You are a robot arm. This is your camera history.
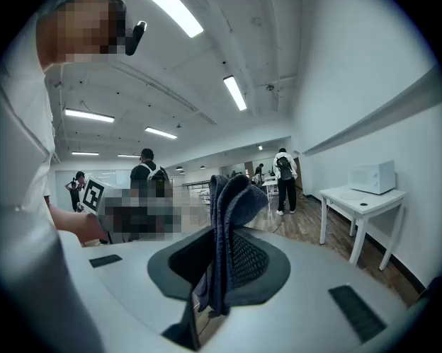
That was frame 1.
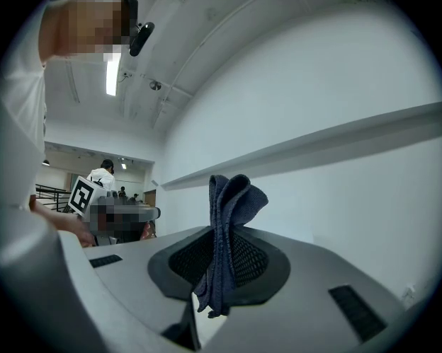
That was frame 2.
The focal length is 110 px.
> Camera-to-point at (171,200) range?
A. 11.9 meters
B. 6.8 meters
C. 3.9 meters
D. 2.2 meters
D
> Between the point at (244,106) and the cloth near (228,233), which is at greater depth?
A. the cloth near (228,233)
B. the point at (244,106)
B
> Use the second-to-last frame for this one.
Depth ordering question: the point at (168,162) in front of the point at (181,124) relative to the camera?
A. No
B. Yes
A
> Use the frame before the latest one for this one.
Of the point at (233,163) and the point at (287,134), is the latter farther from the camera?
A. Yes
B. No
B
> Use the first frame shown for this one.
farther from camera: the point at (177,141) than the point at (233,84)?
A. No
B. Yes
B
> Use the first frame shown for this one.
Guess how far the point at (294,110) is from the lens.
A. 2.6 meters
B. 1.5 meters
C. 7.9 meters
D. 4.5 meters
A
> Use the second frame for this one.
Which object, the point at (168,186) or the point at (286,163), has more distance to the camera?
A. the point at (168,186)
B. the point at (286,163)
A
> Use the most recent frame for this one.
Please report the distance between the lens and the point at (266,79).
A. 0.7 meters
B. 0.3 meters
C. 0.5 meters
A
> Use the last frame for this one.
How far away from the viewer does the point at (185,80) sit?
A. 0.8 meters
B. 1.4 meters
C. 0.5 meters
B
